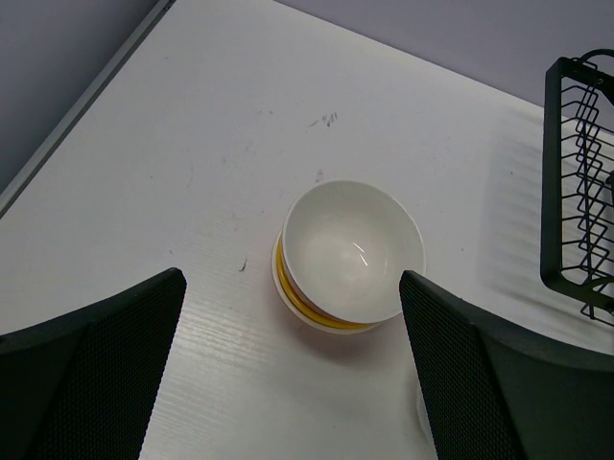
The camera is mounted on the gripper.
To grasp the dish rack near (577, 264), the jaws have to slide right.
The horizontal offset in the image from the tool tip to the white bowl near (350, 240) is 44 mm to the right.
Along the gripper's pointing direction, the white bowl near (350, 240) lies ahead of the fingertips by 123 mm.
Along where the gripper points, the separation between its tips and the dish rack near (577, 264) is 170 mm.
